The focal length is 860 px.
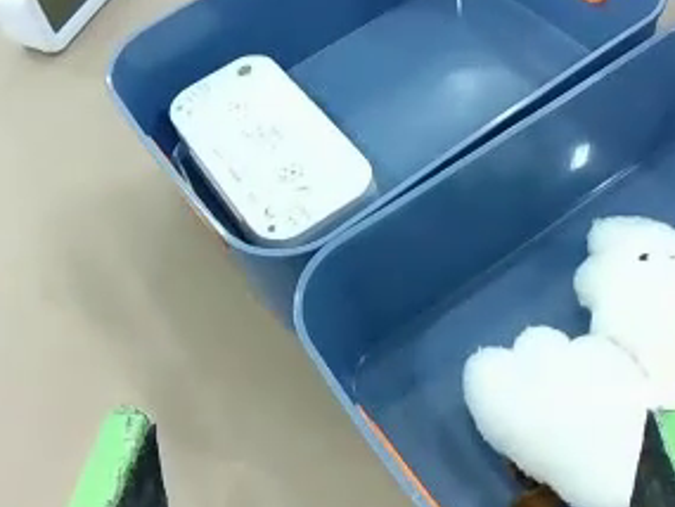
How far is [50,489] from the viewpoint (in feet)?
1.413

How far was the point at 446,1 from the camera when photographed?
57.1 centimetres

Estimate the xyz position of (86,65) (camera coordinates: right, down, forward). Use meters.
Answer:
(-0.190, -0.140, 0.620)

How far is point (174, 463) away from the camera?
1.402ft

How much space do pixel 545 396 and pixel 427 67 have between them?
266 millimetres

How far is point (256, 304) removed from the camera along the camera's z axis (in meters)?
0.472

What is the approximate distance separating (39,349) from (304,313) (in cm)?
20.6

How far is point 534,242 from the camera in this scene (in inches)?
17.79

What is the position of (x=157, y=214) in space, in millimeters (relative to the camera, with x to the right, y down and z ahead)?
(-111, -24, 523)

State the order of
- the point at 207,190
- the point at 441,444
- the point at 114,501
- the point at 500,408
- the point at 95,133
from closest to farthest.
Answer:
the point at 114,501
the point at 500,408
the point at 441,444
the point at 207,190
the point at 95,133

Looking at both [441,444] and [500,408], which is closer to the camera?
[500,408]

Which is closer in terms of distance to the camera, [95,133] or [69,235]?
[69,235]

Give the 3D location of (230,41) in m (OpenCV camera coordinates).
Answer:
(-0.066, -0.129, 0.512)

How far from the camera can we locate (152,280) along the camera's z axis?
496 millimetres

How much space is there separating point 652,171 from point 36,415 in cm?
37.2

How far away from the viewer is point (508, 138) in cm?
38.3

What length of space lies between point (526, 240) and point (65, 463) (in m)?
0.275

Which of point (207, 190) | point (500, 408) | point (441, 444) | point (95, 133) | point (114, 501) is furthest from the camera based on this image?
point (95, 133)

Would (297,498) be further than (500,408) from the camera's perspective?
Yes

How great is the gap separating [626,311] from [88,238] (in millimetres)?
325

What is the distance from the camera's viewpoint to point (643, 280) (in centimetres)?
37.4

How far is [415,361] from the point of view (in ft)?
1.408

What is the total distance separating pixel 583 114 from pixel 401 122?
141 millimetres
